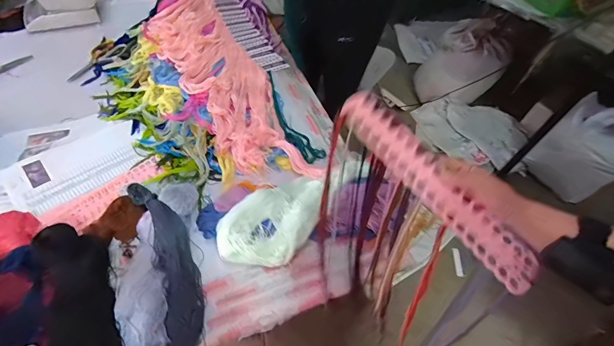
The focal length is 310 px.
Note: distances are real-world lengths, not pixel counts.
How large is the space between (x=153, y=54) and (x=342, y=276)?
2.814 feet

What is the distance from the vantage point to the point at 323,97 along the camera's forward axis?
1.530 metres

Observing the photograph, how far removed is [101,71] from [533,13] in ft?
5.044

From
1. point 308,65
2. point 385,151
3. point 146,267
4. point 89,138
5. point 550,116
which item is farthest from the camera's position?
point 550,116

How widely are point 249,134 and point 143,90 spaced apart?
347mm

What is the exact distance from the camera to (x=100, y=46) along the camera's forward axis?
101.9cm

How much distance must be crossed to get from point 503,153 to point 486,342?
2.766 feet

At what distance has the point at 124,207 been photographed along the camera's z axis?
685 mm

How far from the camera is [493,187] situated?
1.230 feet

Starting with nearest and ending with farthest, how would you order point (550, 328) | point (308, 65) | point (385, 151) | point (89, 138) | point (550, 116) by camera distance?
point (385, 151) < point (89, 138) < point (550, 328) < point (308, 65) < point (550, 116)

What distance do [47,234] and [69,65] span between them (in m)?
0.657

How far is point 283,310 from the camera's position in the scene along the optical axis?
0.624m

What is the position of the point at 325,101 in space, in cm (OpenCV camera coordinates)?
(9.4, -35.6, 154.8)

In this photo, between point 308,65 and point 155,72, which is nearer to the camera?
point 155,72

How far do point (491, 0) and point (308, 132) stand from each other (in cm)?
91.4

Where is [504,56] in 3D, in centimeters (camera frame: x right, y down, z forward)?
(97.0, -56.9, 152.2)

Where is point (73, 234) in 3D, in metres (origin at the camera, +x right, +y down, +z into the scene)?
(-0.445, 0.118, 0.592)

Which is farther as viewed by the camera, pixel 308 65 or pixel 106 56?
pixel 308 65

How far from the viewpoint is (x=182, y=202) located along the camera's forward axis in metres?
0.676

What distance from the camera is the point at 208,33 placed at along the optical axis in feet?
3.407

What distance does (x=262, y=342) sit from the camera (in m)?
1.092

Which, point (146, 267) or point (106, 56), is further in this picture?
point (106, 56)

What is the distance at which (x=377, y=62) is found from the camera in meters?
1.365
